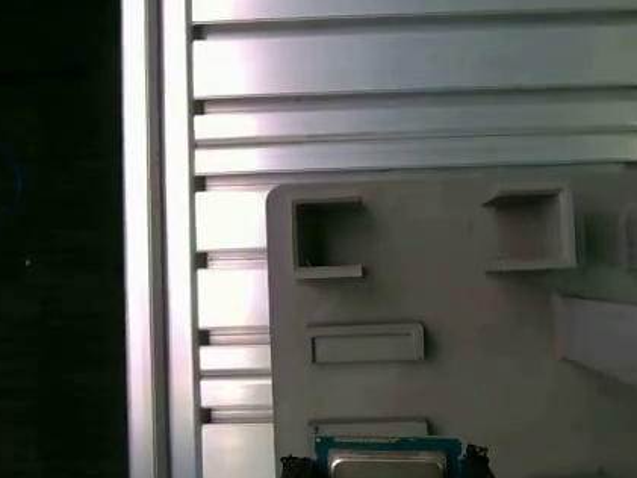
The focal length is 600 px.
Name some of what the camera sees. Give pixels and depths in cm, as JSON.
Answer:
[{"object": "grey fixture plate", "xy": [474, 315], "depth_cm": 29.3}]

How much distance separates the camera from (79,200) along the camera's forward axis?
1.193 m

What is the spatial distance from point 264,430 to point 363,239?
0.360 ft

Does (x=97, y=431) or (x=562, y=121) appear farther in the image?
(x=97, y=431)

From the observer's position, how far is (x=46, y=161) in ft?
3.946

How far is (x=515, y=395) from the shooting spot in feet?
0.950

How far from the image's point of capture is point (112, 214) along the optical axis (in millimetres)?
1187

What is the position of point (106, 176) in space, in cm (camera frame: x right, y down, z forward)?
(-41.2, -12.2, 119.1)

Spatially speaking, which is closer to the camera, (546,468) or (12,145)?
(546,468)

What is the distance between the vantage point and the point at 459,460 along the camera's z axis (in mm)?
146

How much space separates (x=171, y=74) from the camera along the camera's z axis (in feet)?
1.043

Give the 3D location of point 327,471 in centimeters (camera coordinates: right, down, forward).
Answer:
(0.2, 5.7, 14.5)

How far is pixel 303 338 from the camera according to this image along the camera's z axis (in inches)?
11.65

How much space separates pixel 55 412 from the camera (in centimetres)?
117.4

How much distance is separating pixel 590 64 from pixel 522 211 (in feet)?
0.285

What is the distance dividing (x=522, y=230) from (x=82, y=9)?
3.837 feet

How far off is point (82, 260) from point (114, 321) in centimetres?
13.4

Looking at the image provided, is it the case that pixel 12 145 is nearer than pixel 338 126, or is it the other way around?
pixel 338 126
